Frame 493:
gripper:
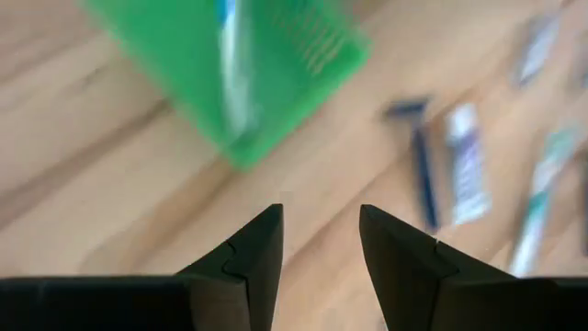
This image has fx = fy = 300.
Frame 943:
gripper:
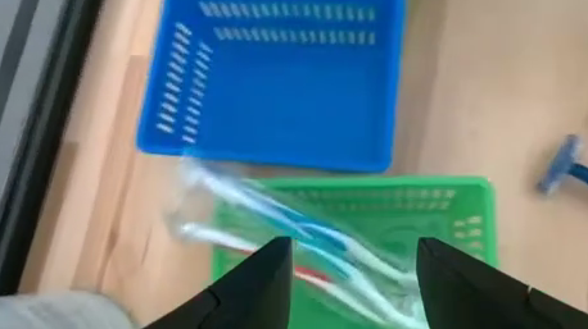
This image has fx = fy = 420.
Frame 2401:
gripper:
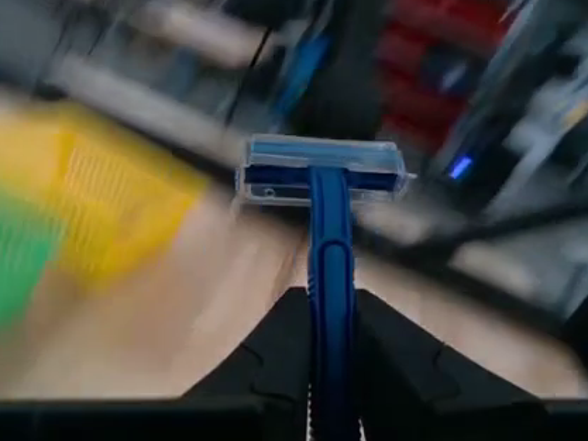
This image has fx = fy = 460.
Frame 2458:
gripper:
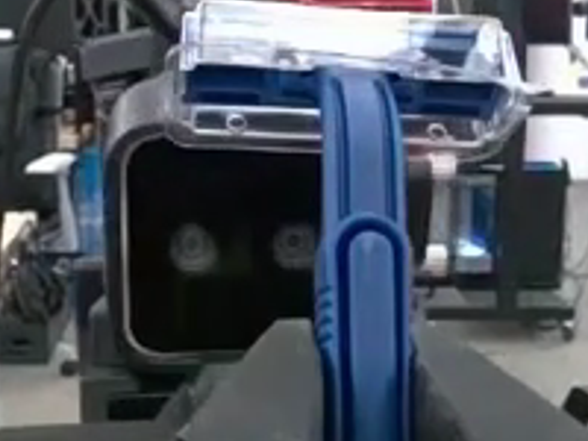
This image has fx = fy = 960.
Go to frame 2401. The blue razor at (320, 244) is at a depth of 10 cm.
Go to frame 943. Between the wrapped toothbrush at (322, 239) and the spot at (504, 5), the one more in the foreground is the wrapped toothbrush at (322, 239).
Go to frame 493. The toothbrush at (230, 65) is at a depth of 22 cm.
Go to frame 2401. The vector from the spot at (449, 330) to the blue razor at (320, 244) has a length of 39 cm.
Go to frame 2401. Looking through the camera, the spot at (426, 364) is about 7 cm away.
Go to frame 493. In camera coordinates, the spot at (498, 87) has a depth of 29 cm.
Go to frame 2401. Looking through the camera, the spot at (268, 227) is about 47 cm away.
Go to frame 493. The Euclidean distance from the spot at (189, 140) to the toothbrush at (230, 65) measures 6 cm.
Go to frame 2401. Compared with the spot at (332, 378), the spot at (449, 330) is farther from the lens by 36 cm.
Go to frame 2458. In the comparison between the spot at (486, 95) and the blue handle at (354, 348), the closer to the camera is the blue handle at (354, 348).
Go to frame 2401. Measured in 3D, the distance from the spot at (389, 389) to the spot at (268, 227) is 41 cm.
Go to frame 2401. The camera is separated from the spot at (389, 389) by 7 cm.
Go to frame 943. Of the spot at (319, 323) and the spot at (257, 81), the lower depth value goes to the spot at (319, 323).
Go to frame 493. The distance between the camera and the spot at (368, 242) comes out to 10 cm.
